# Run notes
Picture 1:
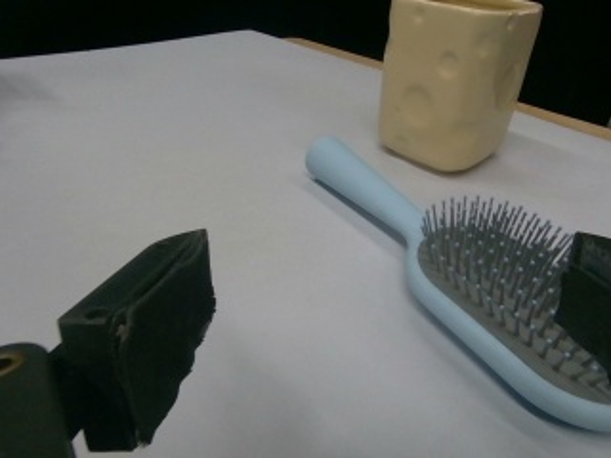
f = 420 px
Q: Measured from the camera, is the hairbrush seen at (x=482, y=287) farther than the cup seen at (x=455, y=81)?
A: No.
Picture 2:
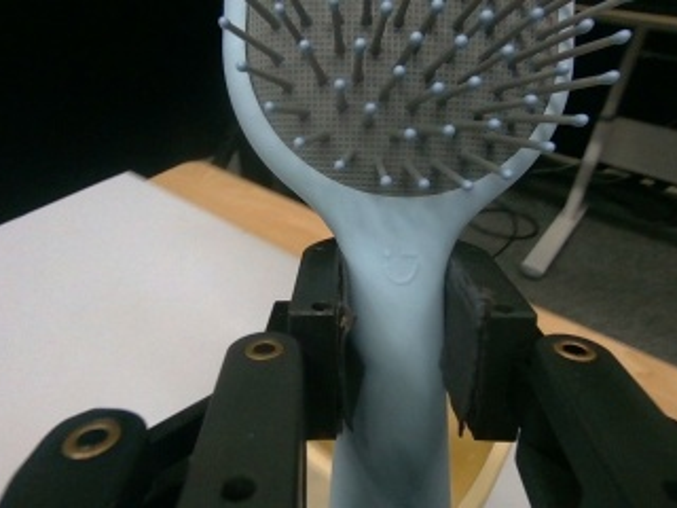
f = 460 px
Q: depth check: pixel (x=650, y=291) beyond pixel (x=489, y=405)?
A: Yes.
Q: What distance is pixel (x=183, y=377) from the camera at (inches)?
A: Roughly 12.8 inches.
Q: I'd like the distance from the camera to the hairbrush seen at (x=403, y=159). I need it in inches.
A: Roughly 3.5 inches.
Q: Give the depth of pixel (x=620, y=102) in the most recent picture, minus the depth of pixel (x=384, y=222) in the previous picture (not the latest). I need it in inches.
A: 46.7 inches.
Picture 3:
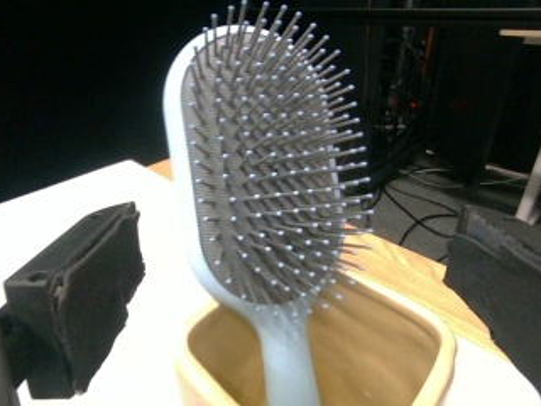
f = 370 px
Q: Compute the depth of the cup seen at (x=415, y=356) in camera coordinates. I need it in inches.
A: Roughly 5.8 inches.
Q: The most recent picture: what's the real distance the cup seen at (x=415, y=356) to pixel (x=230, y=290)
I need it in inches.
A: Roughly 3.1 inches.
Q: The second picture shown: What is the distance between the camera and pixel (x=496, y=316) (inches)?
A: Roughly 2.9 inches.
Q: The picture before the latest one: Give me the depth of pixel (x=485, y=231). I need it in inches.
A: Roughly 64.2 inches.
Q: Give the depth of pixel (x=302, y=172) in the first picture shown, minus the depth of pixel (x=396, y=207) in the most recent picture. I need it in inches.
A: -55.5 inches.
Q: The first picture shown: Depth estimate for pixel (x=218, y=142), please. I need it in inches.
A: Roughly 13.4 inches.
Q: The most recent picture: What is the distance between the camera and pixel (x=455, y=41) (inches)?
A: Roughly 66.6 inches.
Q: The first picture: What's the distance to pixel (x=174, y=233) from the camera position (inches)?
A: Roughly 9.5 inches.
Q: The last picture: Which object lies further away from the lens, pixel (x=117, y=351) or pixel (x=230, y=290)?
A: Pixel (x=117, y=351).
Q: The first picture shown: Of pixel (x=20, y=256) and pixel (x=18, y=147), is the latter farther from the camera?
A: Yes.
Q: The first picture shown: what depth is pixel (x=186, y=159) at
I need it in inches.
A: Roughly 12.4 inches.
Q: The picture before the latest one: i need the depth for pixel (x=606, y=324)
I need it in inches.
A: Roughly 49.9 inches.
